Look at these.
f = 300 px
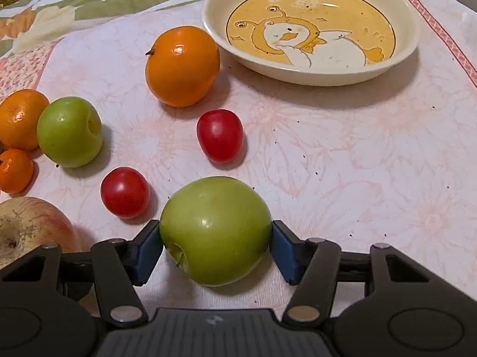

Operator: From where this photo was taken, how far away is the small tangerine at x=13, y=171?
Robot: Approximately 20.9 cm.
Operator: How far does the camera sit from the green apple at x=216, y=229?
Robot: Close to 11.7 cm.
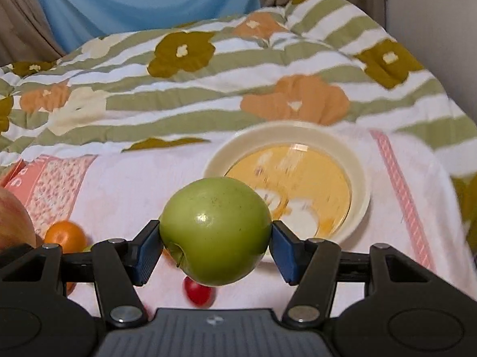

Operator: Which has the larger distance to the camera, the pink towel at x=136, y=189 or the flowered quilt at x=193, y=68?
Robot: Farther: the flowered quilt
